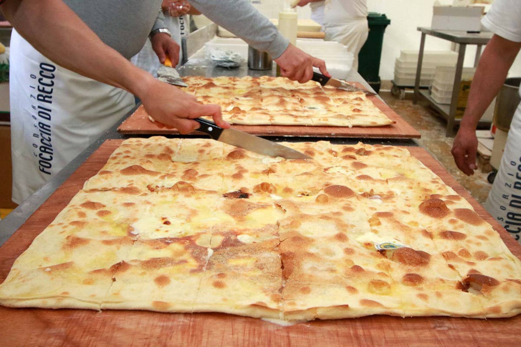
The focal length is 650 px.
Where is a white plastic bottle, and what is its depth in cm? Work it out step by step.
Position in the image: (288, 24)
Endpoints: (286, 8), (291, 44)
Apparent span = √((291 - 286)² + (44 - 8)²) = 36 px
Actual span ≈ 16.5 cm
Depth = focal length · actual span / apparent span = 650 · 16.5 / 36 = 297.9 cm
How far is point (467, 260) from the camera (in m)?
1.606
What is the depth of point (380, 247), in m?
1.633
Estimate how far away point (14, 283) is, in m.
1.515
